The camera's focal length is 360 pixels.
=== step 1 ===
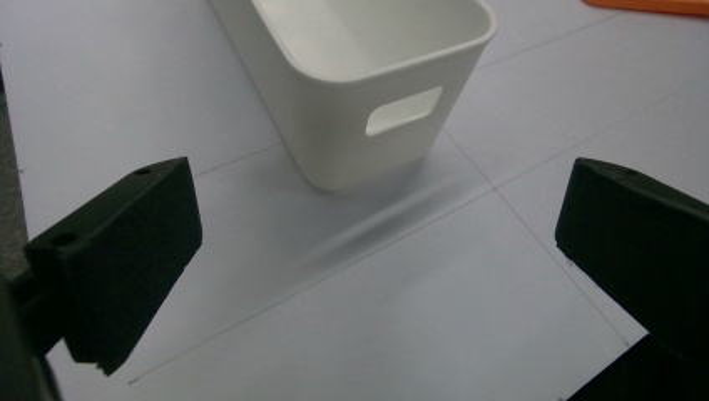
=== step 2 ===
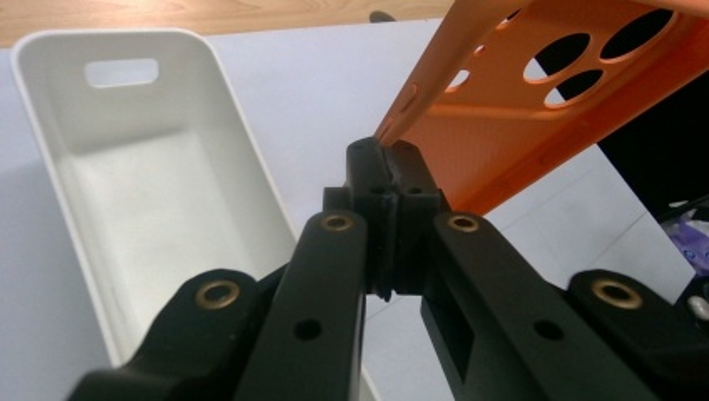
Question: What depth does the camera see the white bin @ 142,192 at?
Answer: Roughly 25.9 cm.

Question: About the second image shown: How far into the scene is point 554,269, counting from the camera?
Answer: Roughly 41.1 cm.

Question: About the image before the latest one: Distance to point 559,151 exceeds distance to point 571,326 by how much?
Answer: Roughly 5.9 cm.

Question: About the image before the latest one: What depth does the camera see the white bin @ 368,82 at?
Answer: Roughly 14.0 cm.

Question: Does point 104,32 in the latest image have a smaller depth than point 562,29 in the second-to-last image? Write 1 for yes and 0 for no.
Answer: 1

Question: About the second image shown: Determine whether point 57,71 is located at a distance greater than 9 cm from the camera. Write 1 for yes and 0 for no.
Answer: 1

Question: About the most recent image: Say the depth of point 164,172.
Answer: Roughly 27.2 cm.

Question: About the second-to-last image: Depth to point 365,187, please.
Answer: Roughly 22.1 cm.

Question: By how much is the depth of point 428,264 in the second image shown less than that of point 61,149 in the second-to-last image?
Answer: 13.0 cm.

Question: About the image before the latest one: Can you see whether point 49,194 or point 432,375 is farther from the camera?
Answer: Point 49,194.

